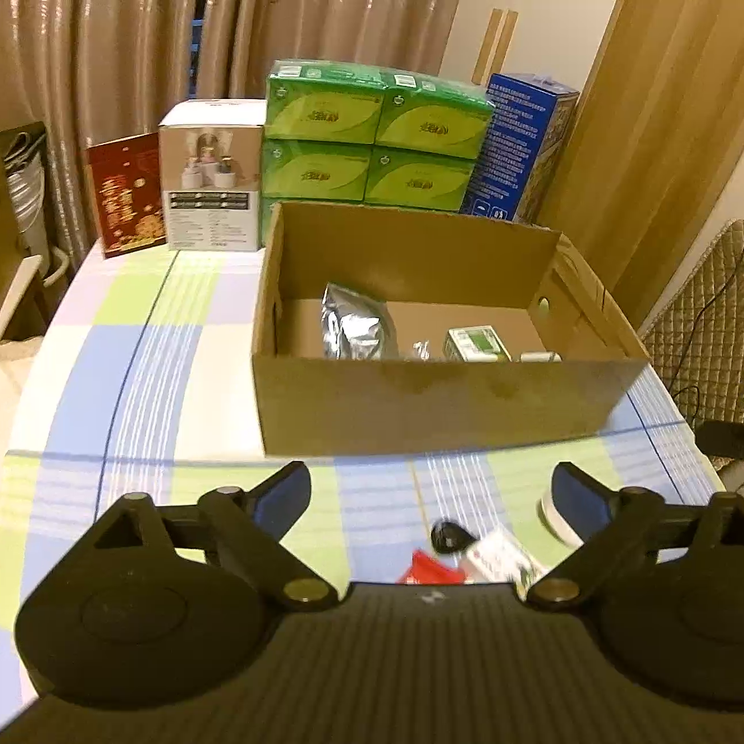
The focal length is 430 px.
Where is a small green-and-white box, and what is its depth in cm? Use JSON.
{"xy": [464, 344], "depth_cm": 47.2}
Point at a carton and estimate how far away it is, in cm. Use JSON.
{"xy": [400, 177], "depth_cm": 51.8}
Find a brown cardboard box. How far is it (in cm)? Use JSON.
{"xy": [442, 272], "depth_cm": 51.8}
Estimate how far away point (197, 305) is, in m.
0.462
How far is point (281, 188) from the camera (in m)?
0.489
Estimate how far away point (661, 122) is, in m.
0.681
